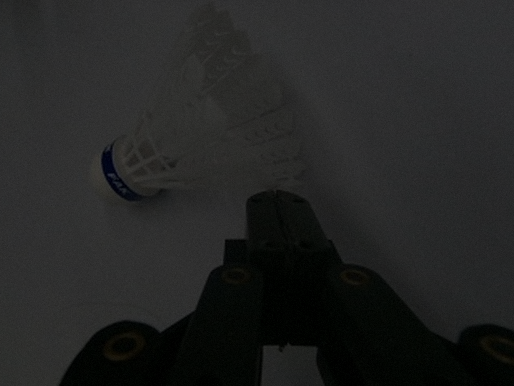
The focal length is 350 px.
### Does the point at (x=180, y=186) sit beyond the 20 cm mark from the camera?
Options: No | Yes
No

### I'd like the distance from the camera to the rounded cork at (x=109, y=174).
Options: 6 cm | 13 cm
13 cm

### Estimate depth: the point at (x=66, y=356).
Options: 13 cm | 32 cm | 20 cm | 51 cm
13 cm

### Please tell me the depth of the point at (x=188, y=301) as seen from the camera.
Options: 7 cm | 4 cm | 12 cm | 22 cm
12 cm

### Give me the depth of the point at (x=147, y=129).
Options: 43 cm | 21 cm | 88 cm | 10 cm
10 cm

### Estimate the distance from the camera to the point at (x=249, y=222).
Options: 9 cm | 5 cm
9 cm

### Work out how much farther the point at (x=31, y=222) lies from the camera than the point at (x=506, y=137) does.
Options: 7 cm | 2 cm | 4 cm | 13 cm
4 cm

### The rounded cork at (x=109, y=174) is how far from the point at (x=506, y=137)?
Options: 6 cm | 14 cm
14 cm

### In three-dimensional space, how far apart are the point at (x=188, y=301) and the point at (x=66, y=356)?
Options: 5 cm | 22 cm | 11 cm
5 cm

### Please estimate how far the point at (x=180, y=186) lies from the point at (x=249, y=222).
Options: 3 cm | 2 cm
3 cm

